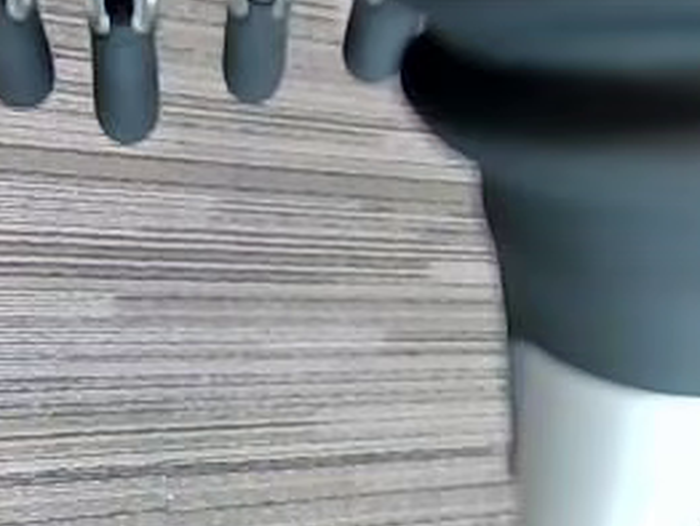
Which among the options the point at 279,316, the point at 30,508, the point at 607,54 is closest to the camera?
the point at 607,54

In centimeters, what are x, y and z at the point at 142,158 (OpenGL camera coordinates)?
(-16.4, 8.4, -62.5)

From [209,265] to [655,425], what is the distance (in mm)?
585

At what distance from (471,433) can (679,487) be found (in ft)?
2.34

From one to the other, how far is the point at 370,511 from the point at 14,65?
0.62 meters

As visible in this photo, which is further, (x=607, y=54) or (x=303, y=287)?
(x=303, y=287)

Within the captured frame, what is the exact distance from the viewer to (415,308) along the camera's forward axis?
0.76 metres

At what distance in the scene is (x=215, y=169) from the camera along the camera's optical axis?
2.165 feet

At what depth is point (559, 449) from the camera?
0.282ft

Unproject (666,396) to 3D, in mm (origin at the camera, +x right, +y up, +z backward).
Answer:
(27, -12, -77)

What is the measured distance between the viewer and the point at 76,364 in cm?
57.8

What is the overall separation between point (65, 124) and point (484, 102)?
586 mm

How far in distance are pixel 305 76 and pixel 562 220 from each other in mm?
675

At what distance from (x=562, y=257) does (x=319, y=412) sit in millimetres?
633

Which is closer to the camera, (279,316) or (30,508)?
(30,508)

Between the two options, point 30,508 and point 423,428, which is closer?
point 30,508

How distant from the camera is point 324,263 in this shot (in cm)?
70.9

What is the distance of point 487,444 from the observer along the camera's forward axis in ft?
2.58

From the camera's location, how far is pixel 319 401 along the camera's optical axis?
691 millimetres

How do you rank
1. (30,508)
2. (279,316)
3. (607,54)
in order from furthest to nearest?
1. (279,316)
2. (30,508)
3. (607,54)

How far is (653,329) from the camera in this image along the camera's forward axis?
0.240 feet

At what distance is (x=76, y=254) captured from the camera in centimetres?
58.7

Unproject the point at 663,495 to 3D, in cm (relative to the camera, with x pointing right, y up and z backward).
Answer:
(2.9, -2.2, -8.4)
